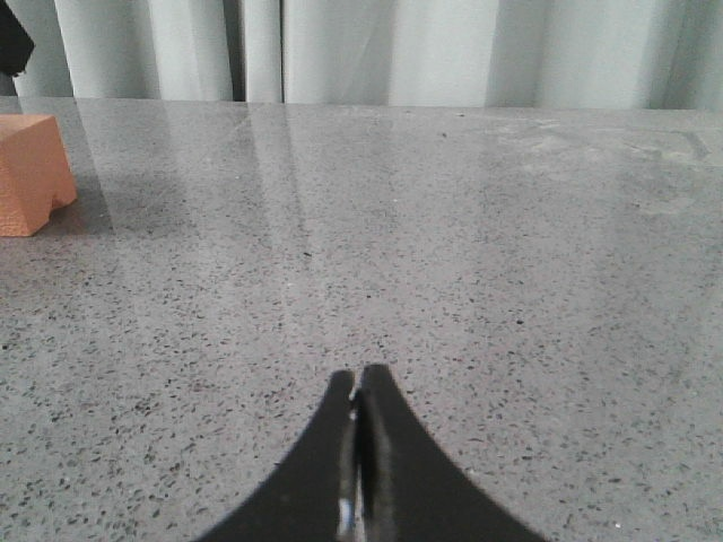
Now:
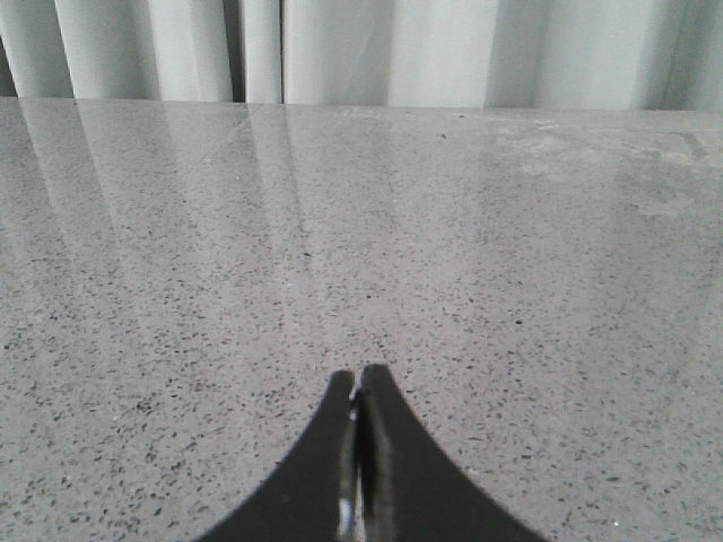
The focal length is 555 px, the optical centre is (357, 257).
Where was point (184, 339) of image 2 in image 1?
[184, 339]
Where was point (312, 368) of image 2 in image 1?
[312, 368]
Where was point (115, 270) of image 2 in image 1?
[114, 270]
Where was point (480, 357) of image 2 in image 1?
[481, 357]
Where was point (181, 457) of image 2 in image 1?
[180, 458]
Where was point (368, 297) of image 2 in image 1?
[369, 297]
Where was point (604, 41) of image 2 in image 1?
[605, 40]
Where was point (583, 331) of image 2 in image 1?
[584, 331]
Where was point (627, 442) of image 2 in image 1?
[629, 442]
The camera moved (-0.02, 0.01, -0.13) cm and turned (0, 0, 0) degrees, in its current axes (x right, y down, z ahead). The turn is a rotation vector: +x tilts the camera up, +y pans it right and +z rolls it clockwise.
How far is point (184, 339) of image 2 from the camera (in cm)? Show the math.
In image 1: (184, 339)
Lens distortion: small
With the camera's turn undone = (184, 339) rotated by (0, 0, 0) degrees = (184, 339)
Shift in x = 184 - 184 = 0 px, too small to triangulate
Estimated depth: about 25.7 cm
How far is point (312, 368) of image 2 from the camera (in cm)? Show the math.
In image 1: (312, 368)
Lens distortion: small
With the camera's turn undone = (312, 368) rotated by (0, 0, 0) degrees = (312, 368)
Shift in x = 312 - 312 = 0 px, too small to triangulate
Estimated depth: about 23.8 cm
